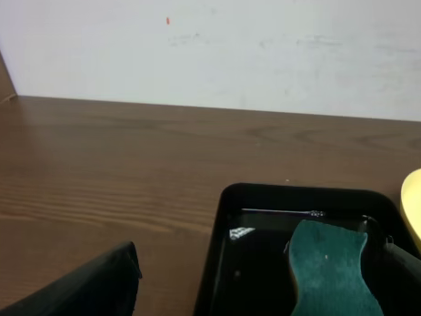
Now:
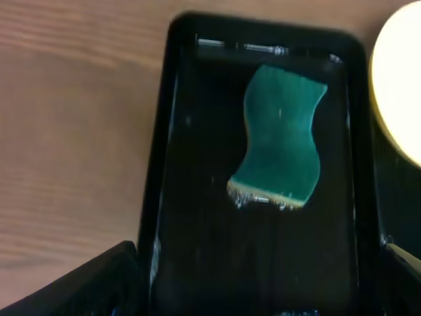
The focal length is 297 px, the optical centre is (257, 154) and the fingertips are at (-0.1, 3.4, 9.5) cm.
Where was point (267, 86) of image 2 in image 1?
[310, 235]
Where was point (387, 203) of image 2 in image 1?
out of view
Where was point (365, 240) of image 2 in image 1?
out of view
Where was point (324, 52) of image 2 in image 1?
[355, 214]
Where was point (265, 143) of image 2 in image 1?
[316, 288]
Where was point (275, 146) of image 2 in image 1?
[327, 290]
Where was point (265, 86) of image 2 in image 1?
[308, 235]
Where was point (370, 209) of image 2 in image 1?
out of view
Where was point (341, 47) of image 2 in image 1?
[371, 205]
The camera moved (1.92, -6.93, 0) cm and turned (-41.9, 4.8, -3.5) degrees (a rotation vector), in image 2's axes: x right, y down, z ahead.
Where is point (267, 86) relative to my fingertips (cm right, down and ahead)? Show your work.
Same point in image 1: (310, 235)
Lens distortion: small
With the camera's turn undone = (310, 235) rotated by (41.9, -4.8, 3.5) degrees = (288, 8)
Disparity in y = 8 - 86 = -78 px
Pixels from centre = 8 - 154 = -146 px
Depth = (focal length * move down - pixels from centre * move ahead) / disparity = (297 * (-6.93) - (-146) * 0) / (-78) = (-2058.21 - 0) / (-78) = -2058.21 / (-78) = 26.4 cm
Right of the camera = (x - centre x) * depth / focal length = (267 - 257) * 26.4 / 297 = 0.9 cm
Down from the camera = (y - centre y) * depth / focal length = (86 - 154) * 26.4 / 297 = -6.0 cm
Offset = (right, down, depth) - fingertips = (0.9, -6.0, 26.4) - (-0.1, 3.4, 9.5) = (1.0, -9.4, 16.9) cm
Between the fingers? no
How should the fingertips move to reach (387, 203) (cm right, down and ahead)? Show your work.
Same point in image 1: out of view, so can't triangulate
Depth by eye: about 28.2 cm
Right of the camera: about 12.5 cm
Down from the camera: about 4.7 cm
Offset = (right, down, depth) - fingertips = (12.5, 4.7, 28.2) - (-0.1, 3.4, 9.5) = (12.6, 1.3, 18.7) cm
Between the fingers? no
